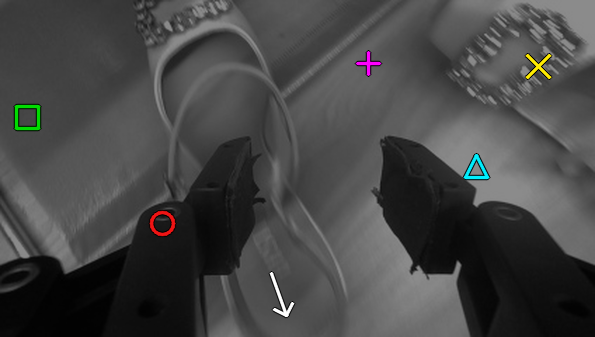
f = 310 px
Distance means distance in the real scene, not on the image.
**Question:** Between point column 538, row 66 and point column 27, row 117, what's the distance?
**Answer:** 33.3 centimetres

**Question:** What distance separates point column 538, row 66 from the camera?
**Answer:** 15.4 centimetres

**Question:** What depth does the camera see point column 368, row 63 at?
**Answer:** 21.8 centimetres

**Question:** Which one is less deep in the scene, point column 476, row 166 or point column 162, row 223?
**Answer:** point column 162, row 223

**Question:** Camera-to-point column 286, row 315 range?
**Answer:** 19.9 centimetres

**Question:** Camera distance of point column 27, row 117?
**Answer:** 22.6 centimetres

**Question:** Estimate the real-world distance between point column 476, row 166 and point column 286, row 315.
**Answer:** 16.0 centimetres

